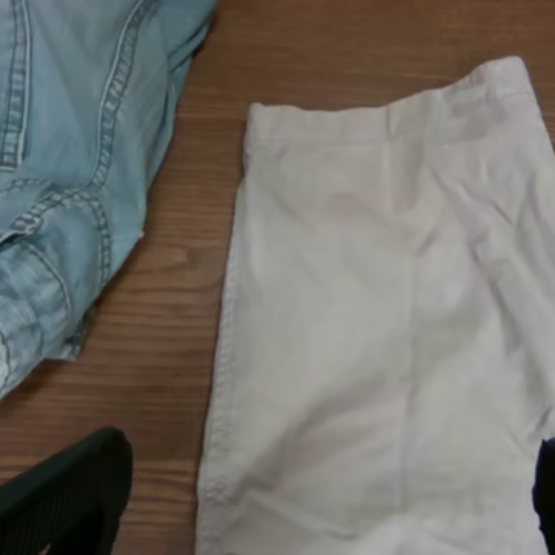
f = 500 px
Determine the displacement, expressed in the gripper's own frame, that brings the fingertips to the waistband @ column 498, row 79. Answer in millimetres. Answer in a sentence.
The hand-frame displacement from the fingertips to the waistband @ column 498, row 79 is 115 millimeters to the right, 43 millimeters up and 313 millimeters forward.
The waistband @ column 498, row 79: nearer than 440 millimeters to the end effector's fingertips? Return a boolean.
true
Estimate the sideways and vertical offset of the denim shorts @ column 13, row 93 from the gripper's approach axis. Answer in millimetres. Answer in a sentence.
The alignment correction needed for the denim shorts @ column 13, row 93 in gripper coordinates is 177 millimeters to the left and 44 millimeters up.
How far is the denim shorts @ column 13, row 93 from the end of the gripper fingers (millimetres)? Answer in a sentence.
The fingertips are 283 millimeters from the denim shorts @ column 13, row 93.
